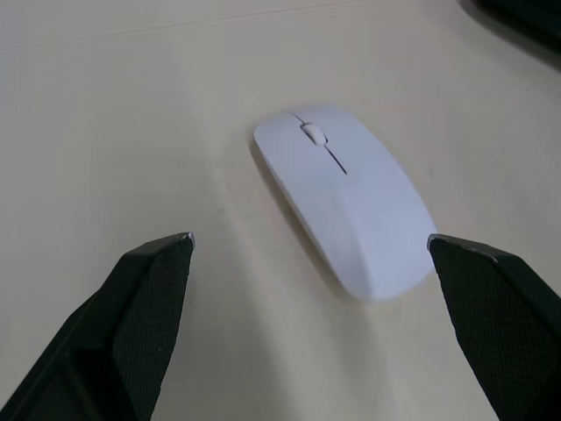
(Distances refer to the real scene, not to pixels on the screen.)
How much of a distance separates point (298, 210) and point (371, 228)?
1.38 inches

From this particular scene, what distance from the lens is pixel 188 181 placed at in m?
0.187

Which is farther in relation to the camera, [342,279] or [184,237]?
[342,279]

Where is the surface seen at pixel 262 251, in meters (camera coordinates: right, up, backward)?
(-0.009, -0.020, -0.168)

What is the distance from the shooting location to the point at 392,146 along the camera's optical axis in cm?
20.4

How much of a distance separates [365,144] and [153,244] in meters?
0.128

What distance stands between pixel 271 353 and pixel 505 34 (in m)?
0.290

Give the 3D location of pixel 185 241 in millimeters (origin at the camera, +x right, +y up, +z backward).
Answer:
(-26, -9, -96)

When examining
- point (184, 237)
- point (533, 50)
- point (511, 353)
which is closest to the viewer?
point (511, 353)

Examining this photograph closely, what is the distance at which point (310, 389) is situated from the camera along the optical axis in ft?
0.451

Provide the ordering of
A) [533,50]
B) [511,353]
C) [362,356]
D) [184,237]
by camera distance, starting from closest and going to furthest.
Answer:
[511,353]
[184,237]
[362,356]
[533,50]

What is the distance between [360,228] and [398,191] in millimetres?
30

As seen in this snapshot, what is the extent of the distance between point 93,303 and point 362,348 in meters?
0.116

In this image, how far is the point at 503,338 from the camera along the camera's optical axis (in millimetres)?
68

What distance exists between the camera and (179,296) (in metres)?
0.089

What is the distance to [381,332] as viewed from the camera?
5.83 inches

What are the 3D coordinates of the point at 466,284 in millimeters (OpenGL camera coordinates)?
(44, -18, -81)

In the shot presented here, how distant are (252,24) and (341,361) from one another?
0.246 metres

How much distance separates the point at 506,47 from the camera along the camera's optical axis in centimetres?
26.0

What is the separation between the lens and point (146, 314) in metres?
0.068

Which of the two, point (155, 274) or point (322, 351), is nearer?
point (155, 274)

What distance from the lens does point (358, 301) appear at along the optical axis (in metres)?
0.155
